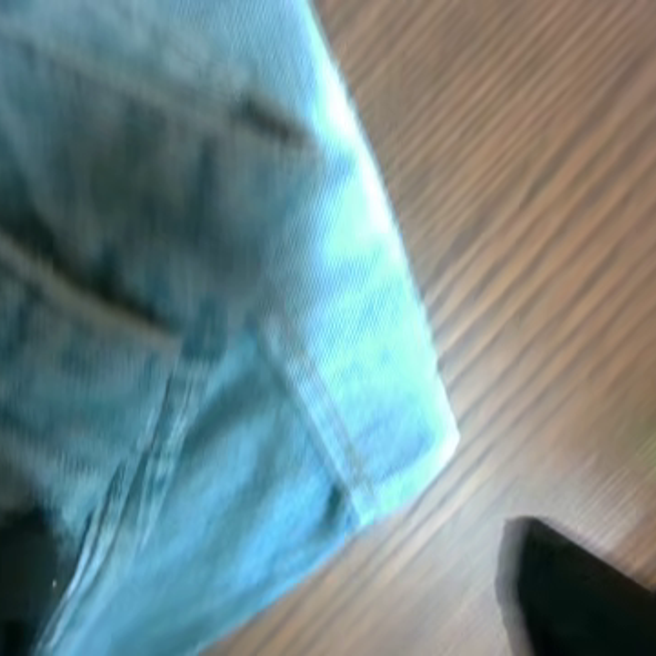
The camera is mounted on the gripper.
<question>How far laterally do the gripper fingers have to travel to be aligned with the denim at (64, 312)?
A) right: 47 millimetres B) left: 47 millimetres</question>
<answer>B</answer>
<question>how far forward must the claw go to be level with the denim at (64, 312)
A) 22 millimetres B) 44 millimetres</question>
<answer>B</answer>
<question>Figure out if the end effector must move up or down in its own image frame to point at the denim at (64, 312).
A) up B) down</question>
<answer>A</answer>
